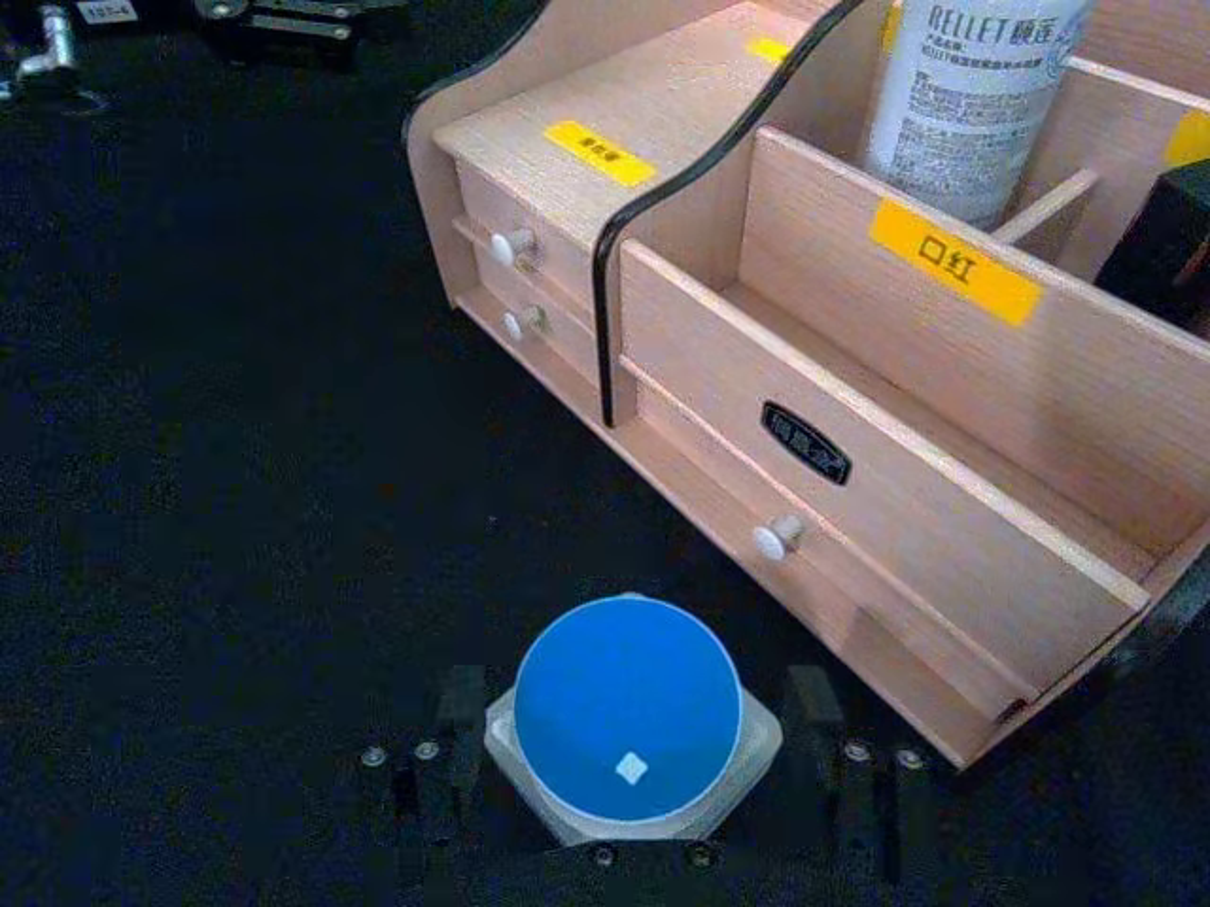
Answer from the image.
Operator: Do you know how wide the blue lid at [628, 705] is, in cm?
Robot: It measures about 5.2 centimetres.
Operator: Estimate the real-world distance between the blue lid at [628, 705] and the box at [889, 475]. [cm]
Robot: It comes to 8.3 centimetres.
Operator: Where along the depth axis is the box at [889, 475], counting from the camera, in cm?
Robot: Approximately 18.1 centimetres.
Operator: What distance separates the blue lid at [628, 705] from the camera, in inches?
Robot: Looks like 6.8 inches.
